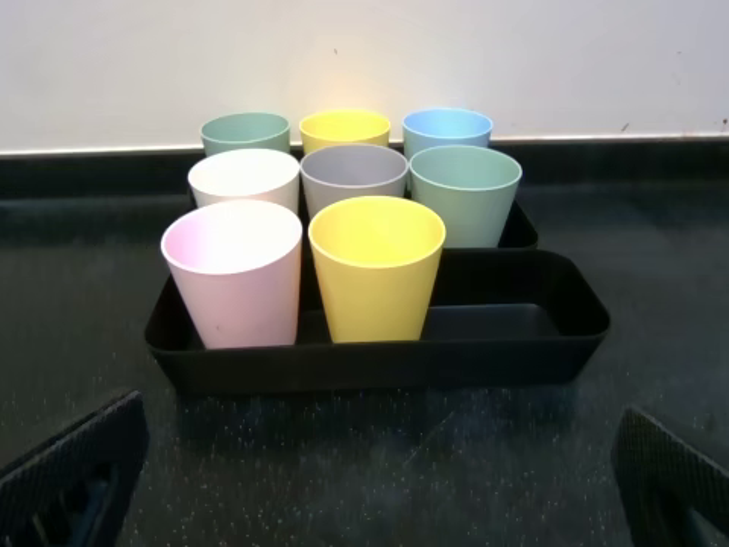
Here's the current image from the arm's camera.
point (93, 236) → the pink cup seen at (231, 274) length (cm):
27
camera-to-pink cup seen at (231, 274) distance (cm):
24
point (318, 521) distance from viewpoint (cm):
23
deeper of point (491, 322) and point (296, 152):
point (296, 152)
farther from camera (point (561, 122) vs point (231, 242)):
point (561, 122)
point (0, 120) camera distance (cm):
45
